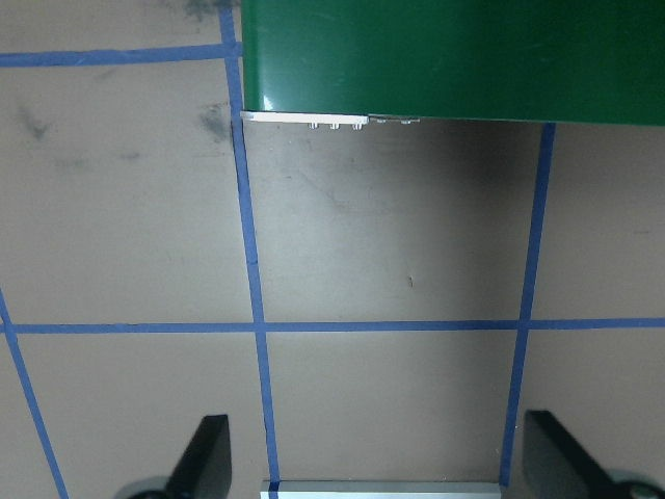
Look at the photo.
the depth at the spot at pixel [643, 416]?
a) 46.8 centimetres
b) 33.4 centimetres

a

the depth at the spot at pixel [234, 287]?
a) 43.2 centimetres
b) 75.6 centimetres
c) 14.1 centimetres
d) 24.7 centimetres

a

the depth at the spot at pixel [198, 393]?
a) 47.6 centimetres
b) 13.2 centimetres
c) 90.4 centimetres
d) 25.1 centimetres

a

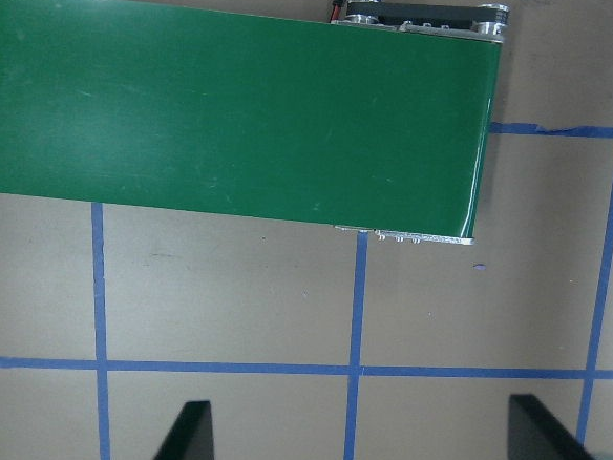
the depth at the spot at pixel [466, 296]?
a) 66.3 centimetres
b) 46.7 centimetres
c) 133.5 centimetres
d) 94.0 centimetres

b

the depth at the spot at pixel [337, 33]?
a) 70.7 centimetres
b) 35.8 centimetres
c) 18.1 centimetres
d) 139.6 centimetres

b

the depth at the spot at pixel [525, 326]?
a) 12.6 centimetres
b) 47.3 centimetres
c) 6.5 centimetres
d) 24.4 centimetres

b

